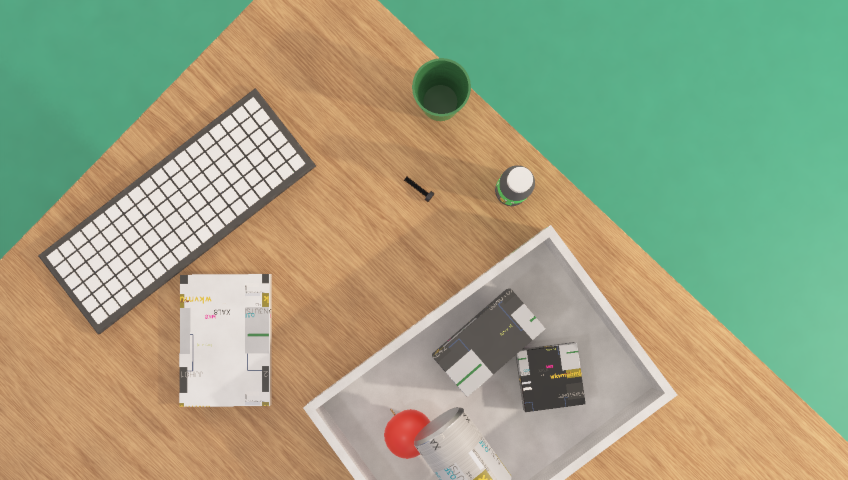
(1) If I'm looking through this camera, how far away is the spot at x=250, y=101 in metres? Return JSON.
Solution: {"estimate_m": 1.29}
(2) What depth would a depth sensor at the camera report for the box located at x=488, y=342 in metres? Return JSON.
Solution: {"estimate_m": 1.22}
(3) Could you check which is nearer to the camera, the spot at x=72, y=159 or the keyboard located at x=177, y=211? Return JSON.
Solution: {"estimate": "keyboard located at x=177, y=211"}
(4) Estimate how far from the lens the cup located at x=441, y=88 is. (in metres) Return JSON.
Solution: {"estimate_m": 1.30}
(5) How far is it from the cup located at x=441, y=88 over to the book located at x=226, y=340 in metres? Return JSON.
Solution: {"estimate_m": 0.43}
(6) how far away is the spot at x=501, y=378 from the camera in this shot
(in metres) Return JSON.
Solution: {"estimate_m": 1.28}
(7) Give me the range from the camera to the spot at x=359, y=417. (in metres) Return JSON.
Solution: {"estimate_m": 1.28}
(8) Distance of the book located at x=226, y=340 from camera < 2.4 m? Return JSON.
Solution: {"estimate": true}
